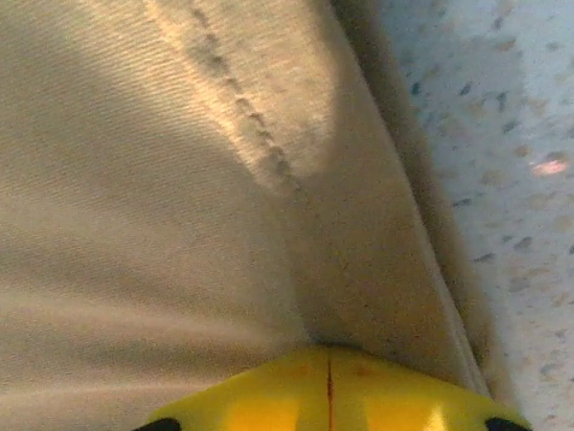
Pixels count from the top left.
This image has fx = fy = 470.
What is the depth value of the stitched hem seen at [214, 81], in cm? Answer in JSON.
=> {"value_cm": 6.9}
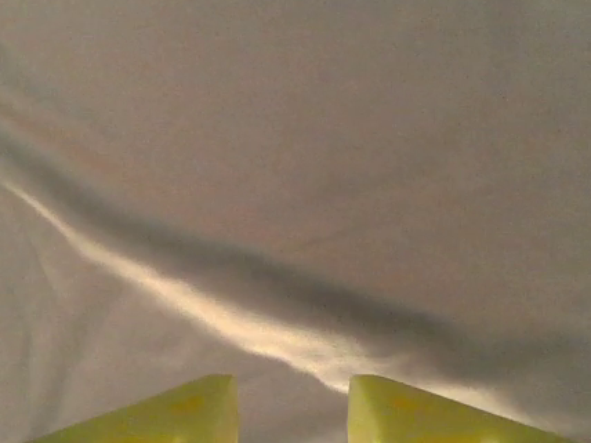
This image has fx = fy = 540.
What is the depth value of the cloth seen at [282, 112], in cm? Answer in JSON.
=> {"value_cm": 17.6}
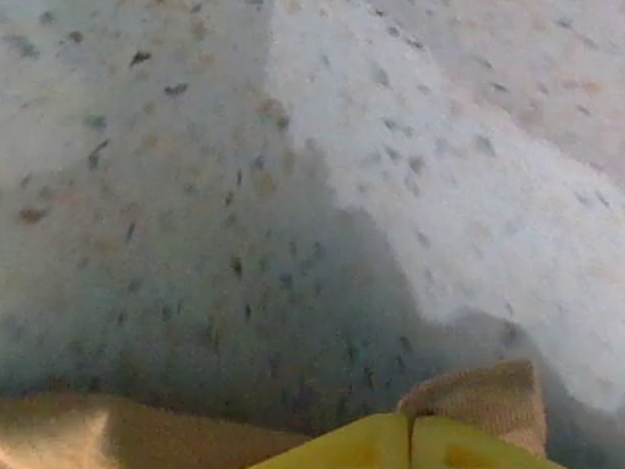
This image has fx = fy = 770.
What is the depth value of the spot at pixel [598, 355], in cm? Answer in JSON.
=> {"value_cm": 14.2}
